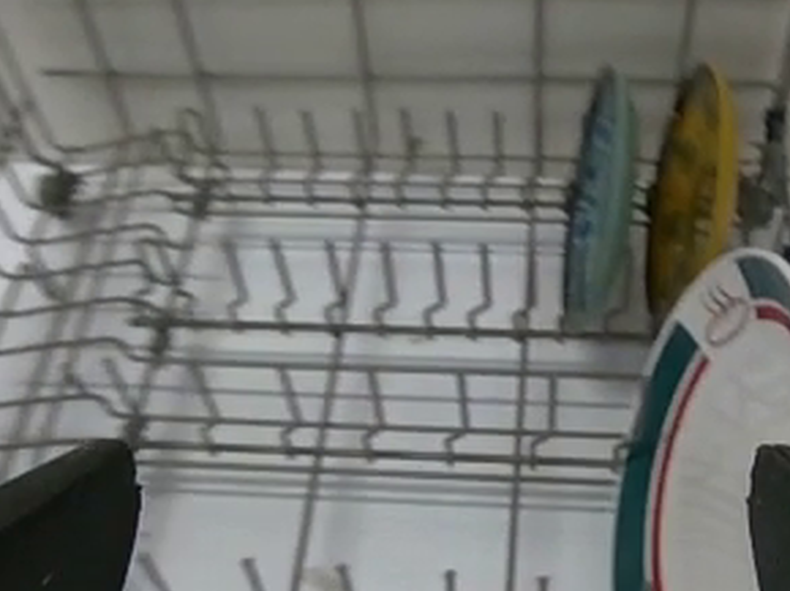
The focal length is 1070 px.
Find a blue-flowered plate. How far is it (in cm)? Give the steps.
Pixel: (597, 232)
Opposite edges: (586, 321), (617, 73)
Size in pixels = √((617 - 586)² + (321 - 73)²) = 250 px
Actual size ≈ 13.3 cm
Depth = focal length × actual size / size in pixels = 1070 × 13.3 / 250 = 56.9 cm
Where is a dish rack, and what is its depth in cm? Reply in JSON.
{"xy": [232, 230], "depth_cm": 70.6}
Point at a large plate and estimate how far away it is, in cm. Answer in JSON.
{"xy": [736, 366], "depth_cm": 48.9}
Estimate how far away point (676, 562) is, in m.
0.499
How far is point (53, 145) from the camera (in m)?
0.735
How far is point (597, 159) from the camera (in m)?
0.595
